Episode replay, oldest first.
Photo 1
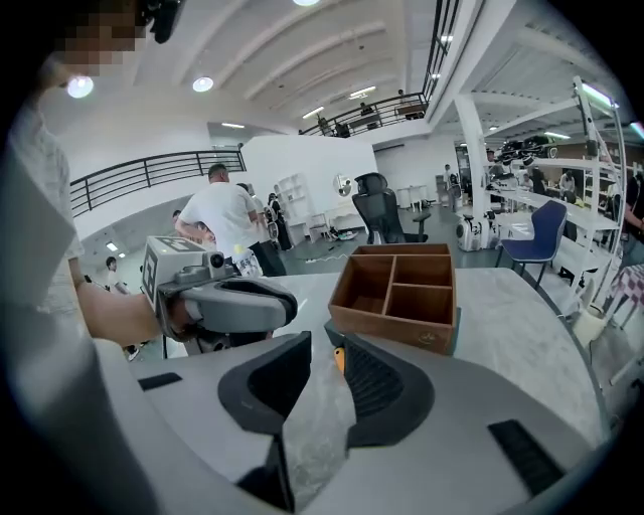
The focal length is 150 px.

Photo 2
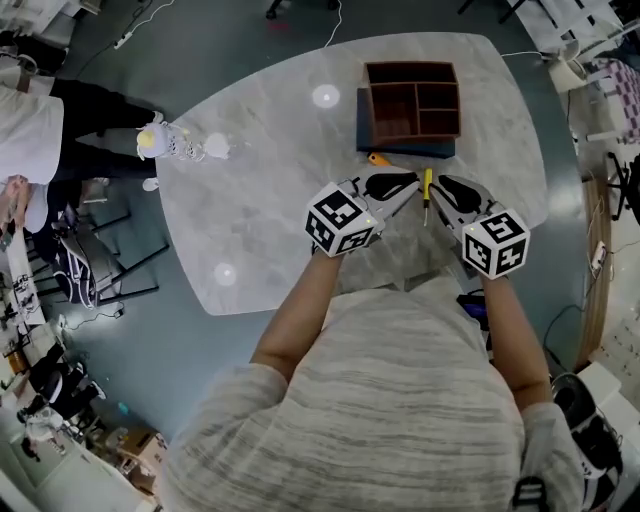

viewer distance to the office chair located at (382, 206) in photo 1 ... 1.19 m
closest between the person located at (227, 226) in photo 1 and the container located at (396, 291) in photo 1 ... The container
